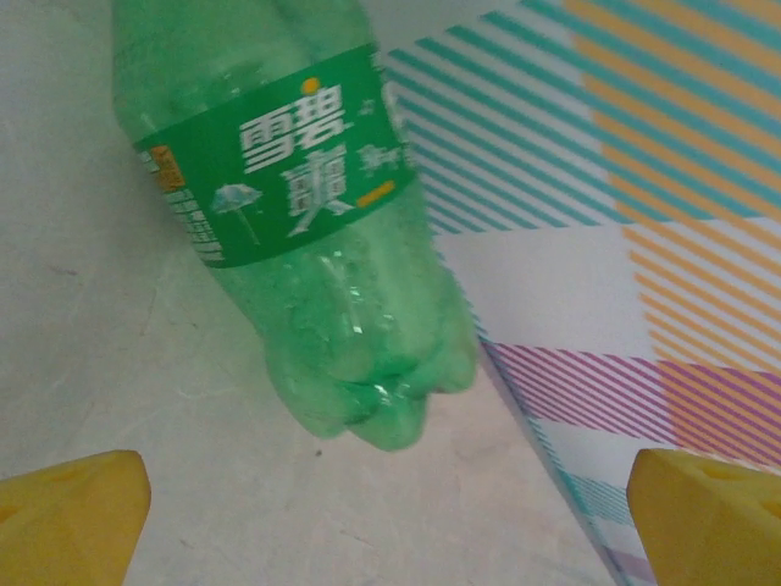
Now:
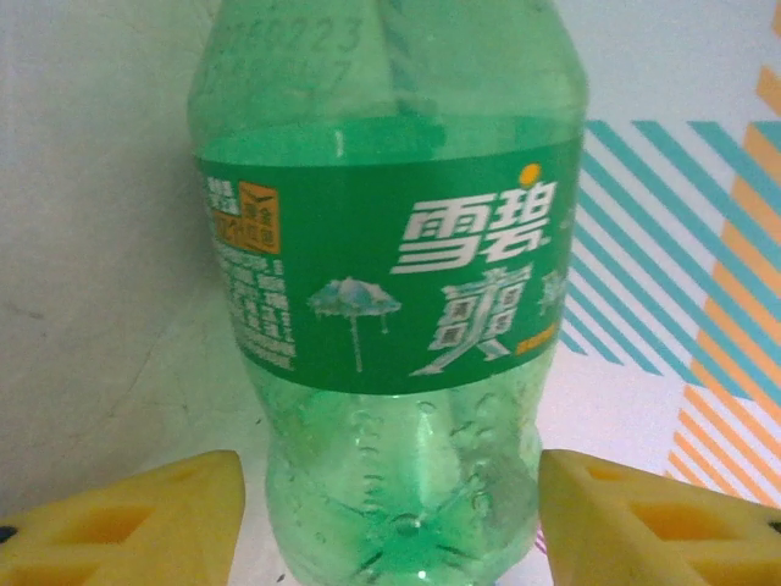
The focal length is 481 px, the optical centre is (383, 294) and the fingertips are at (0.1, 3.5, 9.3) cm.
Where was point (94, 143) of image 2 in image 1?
[74, 154]
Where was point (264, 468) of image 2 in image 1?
[261, 354]
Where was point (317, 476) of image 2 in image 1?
[276, 336]
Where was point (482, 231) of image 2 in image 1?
[291, 130]
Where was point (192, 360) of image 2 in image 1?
[188, 291]
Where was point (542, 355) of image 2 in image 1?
[390, 206]
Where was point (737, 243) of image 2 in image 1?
[602, 89]
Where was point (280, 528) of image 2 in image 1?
[278, 387]
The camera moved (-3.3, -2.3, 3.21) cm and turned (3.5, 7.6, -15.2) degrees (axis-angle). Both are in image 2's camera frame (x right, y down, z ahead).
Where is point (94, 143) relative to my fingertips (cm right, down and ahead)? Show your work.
In image 1: (74, 154)
Lens distortion: small
Corrected for the turn = (74, 154) rotated by (-3.5, -7.6, 15.2) degrees = (33, 84)
Disparity in x = 33 − 94 = -61 px
Pixels from centre = 33 − 383 = -350 px
Depth = (focal length × move right − pixels from centre × move ahead) / disparity = (481 × (-3.3) − (-350) × 3.21) / (-61) = (-1587.3 − (-1123.5)) / (-61) = -463.8 / (-61) = 7.6 cm
Right of the camera = (x − centre x) × depth / focal length = (94 − 383) × 7.6 / 481 = -4.6 cm
Down from the camera = (y − centre y) × depth / focal length = (143 − 294) × 7.6 / 481 = -2.4 cm
From the fingertips = (right, down, depth) − fingertips = (-4.6, -2.4, 7.6) − (0.1, 3.5, 9.3) = (-4.7, -5.9, -1.7) cm
Between the fingers? no
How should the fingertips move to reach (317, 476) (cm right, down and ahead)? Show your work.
In image 1: (276, 336)
Lens distortion: small
Corrected for the turn = (276, 336) rotated by (-3.5, -7.6, 15.2) degrees = (195, 328)
Disparity in y = 328 − 476 = -148 px
Pixels from centre = 328 − 294 = 34 px
Depth = (focal length × move down − pixels from centre × move ahead) / disparity = (481 × (-2.3) − 34 × 3.21) / (-148) = (-1106.3 − 109.14) / (-148) = -1215.44 / (-148) = 8.2 cm
Right of the camera = (x − centre x) × depth / focal length = (317 − 383) × 8.2 / 481 = -1.1 cm
Down from the camera = (y − centre y) × depth / focal length = (476 − 294) × 8.2 / 481 = 3.1 cm
From the fingertips = (right, down, depth) − fingertips = (-1.1, 3.1, 8.2) − (0.1, 3.5, 9.3) = (-1.2, -0.4, -1.1) cm
Between the fingers? yes
